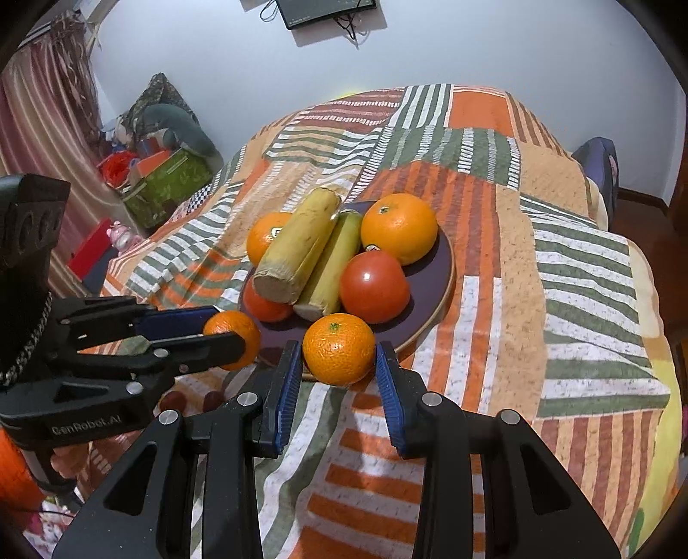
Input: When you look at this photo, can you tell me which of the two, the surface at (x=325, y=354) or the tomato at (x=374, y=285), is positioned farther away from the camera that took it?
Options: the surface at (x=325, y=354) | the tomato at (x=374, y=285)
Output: the tomato at (x=374, y=285)
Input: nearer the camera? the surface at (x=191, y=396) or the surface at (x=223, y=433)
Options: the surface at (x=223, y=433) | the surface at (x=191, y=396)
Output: the surface at (x=223, y=433)
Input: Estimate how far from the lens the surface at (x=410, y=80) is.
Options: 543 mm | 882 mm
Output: 882 mm
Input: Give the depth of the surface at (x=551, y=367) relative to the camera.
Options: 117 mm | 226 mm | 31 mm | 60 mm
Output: 117 mm
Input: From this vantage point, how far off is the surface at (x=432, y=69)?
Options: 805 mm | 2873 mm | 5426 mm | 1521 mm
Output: 805 mm
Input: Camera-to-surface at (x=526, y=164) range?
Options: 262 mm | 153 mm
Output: 262 mm
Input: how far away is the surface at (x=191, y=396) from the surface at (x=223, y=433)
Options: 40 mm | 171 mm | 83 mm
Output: 171 mm
